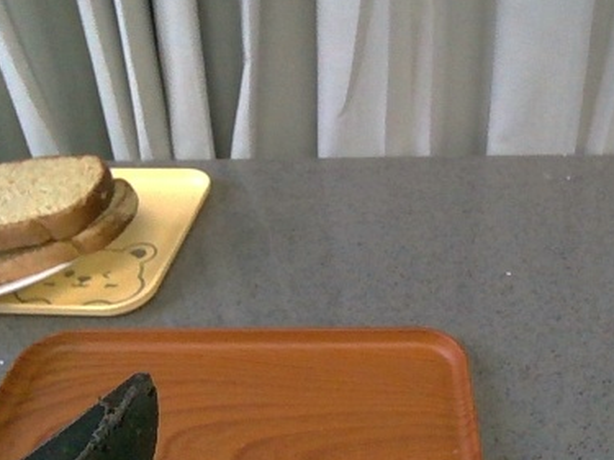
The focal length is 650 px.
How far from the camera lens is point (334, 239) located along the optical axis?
581 mm

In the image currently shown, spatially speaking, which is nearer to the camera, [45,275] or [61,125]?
[45,275]

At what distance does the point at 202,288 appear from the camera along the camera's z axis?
53.5cm

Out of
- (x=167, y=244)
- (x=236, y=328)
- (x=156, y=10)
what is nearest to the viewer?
(x=236, y=328)

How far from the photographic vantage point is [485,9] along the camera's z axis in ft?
2.060

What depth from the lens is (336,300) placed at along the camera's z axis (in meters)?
0.508

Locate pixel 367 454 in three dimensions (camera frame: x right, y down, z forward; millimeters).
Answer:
(36, 132, 377)

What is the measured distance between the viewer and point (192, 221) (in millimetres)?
622

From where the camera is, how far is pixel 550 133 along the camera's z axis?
662mm

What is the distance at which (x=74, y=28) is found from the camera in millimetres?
694

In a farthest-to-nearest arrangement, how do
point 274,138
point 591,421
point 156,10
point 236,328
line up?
point 274,138 > point 156,10 > point 236,328 > point 591,421

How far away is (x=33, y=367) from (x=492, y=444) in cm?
31.5

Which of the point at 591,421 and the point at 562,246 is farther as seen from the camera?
the point at 562,246

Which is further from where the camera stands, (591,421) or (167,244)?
(167,244)

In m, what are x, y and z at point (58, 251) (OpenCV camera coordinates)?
(-0.188, 0.017, 0.517)

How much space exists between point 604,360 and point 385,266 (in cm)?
18.9

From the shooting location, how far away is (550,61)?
615mm

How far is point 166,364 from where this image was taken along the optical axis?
1.510ft

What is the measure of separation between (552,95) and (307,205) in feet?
0.884

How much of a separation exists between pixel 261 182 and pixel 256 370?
0.276 m

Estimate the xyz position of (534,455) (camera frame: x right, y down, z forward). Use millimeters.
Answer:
(133, 133, 368)

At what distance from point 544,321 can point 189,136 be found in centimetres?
43.2

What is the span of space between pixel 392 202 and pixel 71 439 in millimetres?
562
